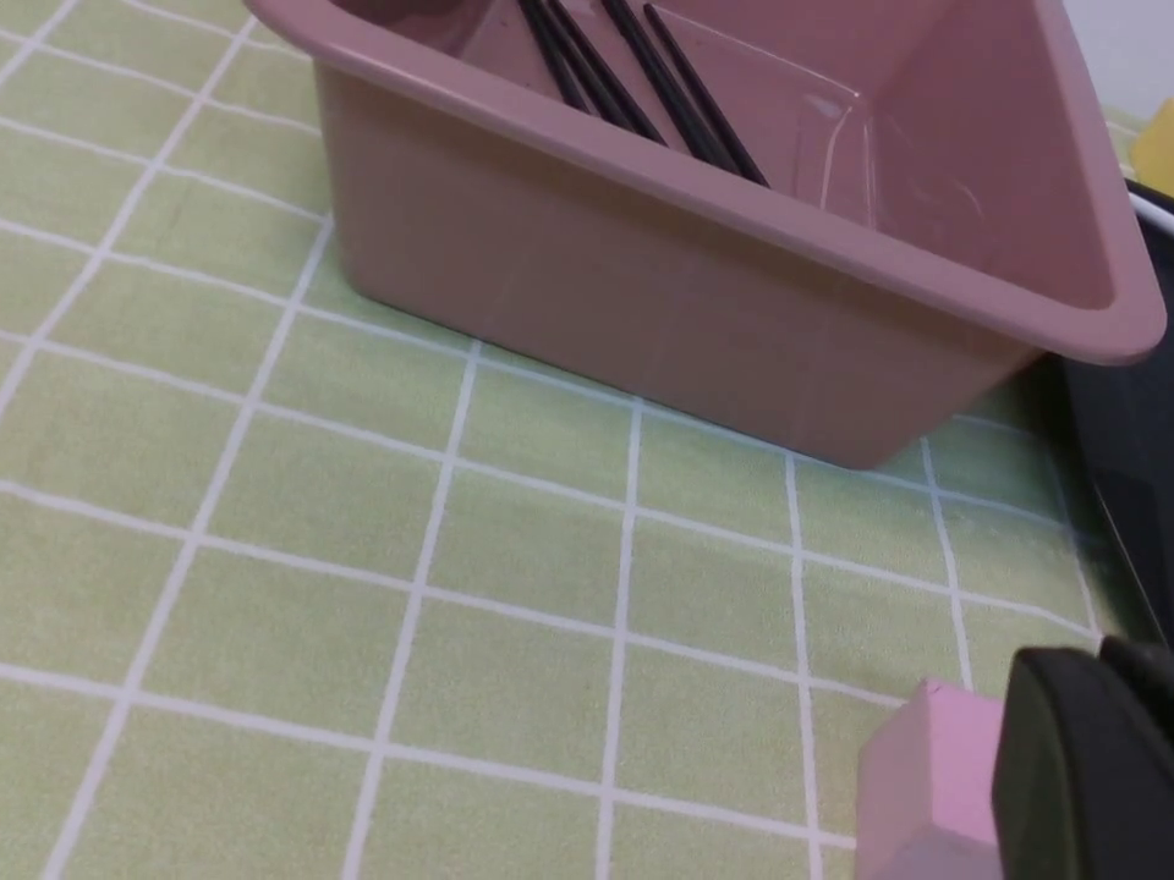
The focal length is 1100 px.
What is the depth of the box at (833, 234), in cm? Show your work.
Real size ≈ 20.9 cm
Edge pixels: (338, 234), (1141, 234)
Size in pixels = 1141 − 338 = 803 px
Distance from the camera = focal length × real size ÷ size in pixels = 1100 × 20.9 ÷ 803 = 28.6 cm
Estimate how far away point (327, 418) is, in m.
0.269
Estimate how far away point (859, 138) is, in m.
0.474
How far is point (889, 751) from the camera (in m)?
0.243
